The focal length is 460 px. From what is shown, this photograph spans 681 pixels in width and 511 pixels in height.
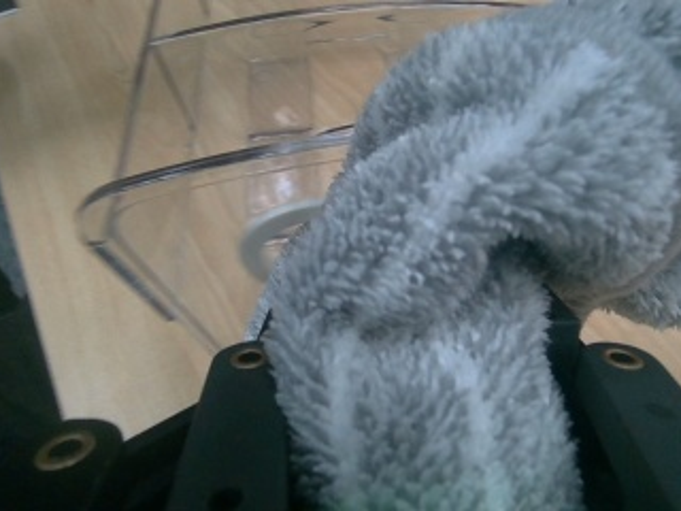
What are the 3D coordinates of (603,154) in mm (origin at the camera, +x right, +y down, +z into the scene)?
(36, -14, 61)

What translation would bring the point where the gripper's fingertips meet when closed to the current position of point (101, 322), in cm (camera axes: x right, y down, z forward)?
(-13.5, 2.7, 12.7)

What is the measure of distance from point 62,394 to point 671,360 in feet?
0.931

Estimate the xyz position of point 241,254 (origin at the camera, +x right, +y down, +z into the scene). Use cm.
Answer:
(-5.3, -0.1, 25.4)

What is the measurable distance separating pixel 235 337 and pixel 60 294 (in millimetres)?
100

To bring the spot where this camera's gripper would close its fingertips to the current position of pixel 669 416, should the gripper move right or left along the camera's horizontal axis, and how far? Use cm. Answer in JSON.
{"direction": "right", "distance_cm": 2.8}

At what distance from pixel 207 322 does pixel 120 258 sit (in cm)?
6.7

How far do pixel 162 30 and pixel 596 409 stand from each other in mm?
400

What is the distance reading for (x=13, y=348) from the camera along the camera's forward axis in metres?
0.327

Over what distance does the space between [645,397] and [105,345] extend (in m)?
0.234

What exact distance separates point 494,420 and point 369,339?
0.020 meters

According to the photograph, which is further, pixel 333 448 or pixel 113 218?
pixel 113 218

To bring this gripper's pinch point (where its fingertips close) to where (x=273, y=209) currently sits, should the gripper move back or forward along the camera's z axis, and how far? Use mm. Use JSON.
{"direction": "forward", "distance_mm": 156}

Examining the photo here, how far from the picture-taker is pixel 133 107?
32.1 centimetres

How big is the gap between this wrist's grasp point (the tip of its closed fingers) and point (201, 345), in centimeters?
14.8

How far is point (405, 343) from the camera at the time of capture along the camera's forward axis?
64mm

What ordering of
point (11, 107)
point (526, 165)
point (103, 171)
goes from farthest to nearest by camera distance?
point (11, 107) → point (103, 171) → point (526, 165)

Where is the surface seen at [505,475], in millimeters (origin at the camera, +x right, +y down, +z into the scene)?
(22, 29, 60)

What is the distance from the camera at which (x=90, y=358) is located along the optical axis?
23.0 cm

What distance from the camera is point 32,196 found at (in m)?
0.287

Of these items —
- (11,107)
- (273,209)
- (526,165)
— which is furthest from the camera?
(11,107)

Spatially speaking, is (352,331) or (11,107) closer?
(352,331)

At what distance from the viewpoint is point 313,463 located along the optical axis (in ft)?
0.203

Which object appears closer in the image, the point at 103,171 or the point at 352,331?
the point at 352,331

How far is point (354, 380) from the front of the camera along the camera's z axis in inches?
2.50

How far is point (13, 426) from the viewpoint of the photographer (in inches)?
11.79

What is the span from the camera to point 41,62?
1.163 ft
